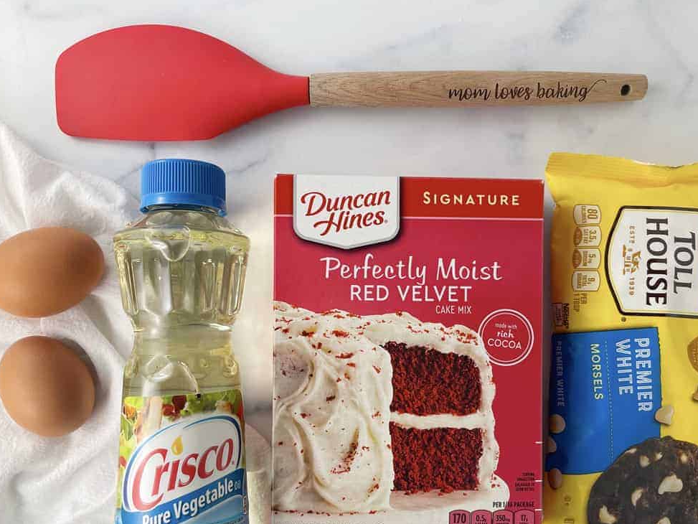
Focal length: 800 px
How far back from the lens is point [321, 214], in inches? 15.7 in
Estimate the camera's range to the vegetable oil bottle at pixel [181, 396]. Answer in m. 0.370 m
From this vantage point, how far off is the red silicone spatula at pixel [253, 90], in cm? 43.3 cm
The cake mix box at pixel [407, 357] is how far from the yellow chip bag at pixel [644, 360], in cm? 12.4 cm
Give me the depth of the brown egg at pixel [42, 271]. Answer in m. 0.394 m
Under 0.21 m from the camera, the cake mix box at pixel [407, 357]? no
